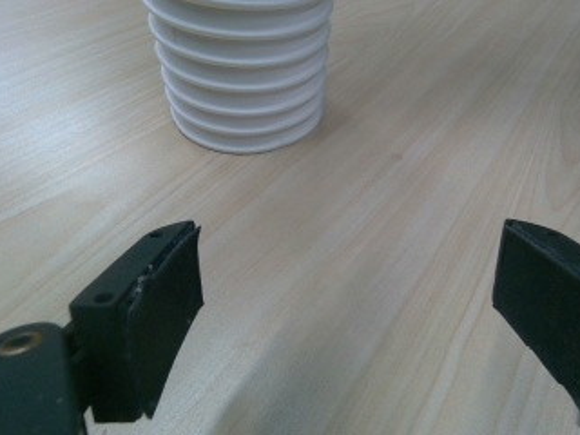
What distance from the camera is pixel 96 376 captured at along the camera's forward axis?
67 millimetres

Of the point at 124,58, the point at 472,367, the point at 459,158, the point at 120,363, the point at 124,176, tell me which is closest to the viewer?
the point at 120,363

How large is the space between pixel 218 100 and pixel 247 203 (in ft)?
0.162

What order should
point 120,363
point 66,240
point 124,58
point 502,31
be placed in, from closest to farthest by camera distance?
point 120,363
point 66,240
point 124,58
point 502,31

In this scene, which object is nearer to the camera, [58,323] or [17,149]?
[58,323]

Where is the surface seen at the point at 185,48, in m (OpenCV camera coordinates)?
(-0.044, -0.072, 0.168)

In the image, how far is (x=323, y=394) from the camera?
128 millimetres

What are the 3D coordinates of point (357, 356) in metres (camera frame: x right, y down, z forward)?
(0.024, 0.049, 0.137)

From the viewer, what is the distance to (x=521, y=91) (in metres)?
0.262

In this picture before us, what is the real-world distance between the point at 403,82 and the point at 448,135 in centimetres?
5.8

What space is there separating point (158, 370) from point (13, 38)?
0.959 ft

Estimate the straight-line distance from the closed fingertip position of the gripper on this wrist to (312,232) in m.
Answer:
0.060

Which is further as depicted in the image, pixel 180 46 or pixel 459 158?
pixel 459 158

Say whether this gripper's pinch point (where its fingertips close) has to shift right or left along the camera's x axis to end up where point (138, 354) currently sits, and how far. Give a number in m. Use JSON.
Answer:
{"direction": "left", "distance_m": 0.042}

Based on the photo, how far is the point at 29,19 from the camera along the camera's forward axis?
0.292 m

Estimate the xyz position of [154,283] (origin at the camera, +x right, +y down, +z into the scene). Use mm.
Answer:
(-25, 12, 75)

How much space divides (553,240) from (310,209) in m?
0.114

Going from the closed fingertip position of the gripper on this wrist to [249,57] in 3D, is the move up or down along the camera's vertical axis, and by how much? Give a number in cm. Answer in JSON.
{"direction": "up", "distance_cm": 7.5}

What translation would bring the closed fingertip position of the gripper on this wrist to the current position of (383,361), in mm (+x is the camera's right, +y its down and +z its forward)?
(17, 44, 24)

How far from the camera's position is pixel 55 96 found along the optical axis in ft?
0.750

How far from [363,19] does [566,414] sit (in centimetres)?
30.5

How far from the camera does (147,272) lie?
0.243 feet

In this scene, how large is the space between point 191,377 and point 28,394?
0.084 m

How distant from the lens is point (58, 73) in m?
0.245

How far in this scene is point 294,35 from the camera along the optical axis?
0.166m

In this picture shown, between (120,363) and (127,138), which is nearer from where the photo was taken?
(120,363)

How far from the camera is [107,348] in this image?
2.57 inches
